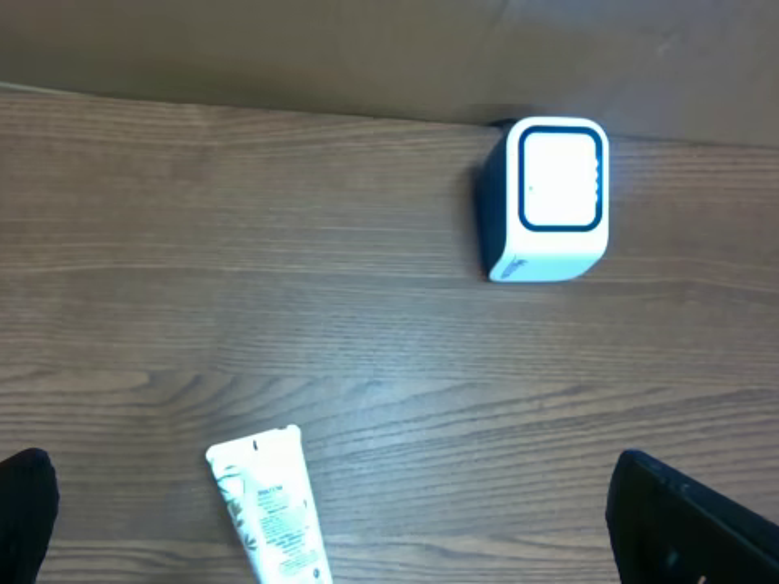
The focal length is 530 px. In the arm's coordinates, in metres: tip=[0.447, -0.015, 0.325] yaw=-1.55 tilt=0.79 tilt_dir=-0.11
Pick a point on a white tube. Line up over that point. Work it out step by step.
White tube: pixel (258, 464)
Going straight down, the gripper lands at: (269, 473)
Gap right in the picture ~ -0.008 m
Gap up in the picture ~ 0.006 m
Picture right, in the arm's axes = (cos(yaw), sin(yaw)) = (cos(-1.55), sin(-1.55)) = (0.021, -1.000)
Picture up, in the arm's axes = (-sin(yaw), cos(yaw)) = (1.000, 0.021)
Move = gap right * picture right + gap up * picture up = -0.008 * (0.021, -1.000) + 0.006 * (1.000, 0.021) = (0.006, 0.008) m
New position = tip + move = (0.447, -0.015) + (0.006, 0.008) = (0.453, -0.007) m
Length of the move = sqrt(0.006**2 + 0.008**2) = 0.010 m
Lined up before the move (within 0.02 m)? 0.010 < 0.02, so yes
